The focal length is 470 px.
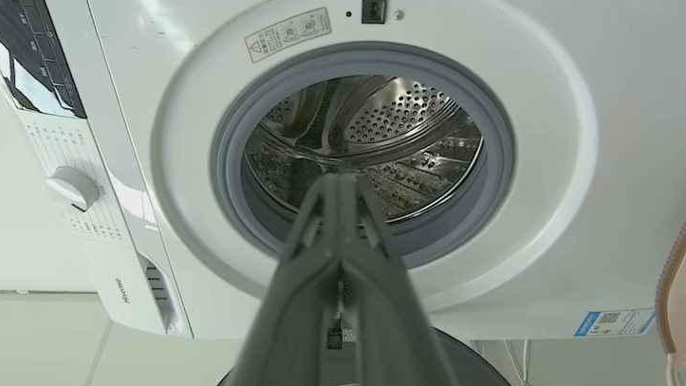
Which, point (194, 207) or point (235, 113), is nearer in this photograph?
point (235, 113)

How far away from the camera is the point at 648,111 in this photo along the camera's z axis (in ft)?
1.54

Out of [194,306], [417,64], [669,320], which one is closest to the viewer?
[417,64]

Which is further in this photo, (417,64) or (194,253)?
(194,253)

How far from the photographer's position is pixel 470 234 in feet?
2.01

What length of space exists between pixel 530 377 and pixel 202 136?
1160 millimetres

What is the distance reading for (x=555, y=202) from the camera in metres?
0.57

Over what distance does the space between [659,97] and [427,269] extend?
34.4 cm

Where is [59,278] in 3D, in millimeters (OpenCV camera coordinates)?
(-957, 288, 1572)

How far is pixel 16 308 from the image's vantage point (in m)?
1.57

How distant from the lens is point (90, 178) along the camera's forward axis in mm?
520

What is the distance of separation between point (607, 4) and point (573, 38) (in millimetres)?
37

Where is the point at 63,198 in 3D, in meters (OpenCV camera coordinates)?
(-0.320, 0.007, 0.529)

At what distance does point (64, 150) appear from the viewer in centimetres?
49.5

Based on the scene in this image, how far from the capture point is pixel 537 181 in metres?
0.55

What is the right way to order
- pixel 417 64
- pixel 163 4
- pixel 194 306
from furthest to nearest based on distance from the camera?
pixel 194 306, pixel 417 64, pixel 163 4

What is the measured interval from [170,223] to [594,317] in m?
0.62

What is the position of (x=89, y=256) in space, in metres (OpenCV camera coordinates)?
(-0.332, 0.083, 0.612)

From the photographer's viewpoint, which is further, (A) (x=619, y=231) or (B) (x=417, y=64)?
(A) (x=619, y=231)

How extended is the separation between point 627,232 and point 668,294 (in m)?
0.09

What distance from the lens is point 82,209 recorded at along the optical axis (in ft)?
1.74

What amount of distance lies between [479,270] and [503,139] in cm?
22.3

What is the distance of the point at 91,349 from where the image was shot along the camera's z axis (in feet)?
4.71
